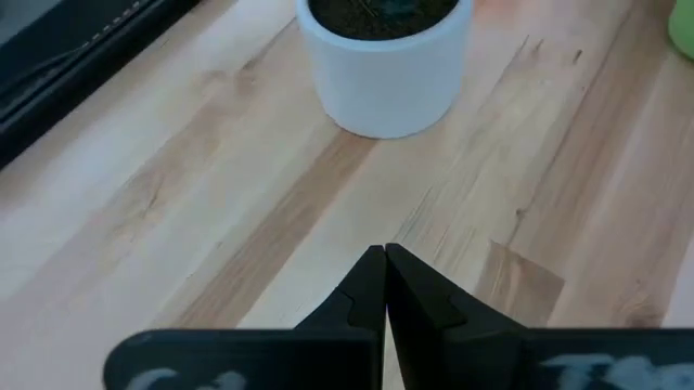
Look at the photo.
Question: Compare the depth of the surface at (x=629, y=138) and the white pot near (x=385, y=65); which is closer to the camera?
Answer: the white pot near (x=385, y=65)

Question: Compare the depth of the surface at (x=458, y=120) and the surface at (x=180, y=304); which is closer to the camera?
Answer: the surface at (x=180, y=304)

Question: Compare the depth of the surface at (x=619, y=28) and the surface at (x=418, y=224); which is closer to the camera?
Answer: the surface at (x=418, y=224)

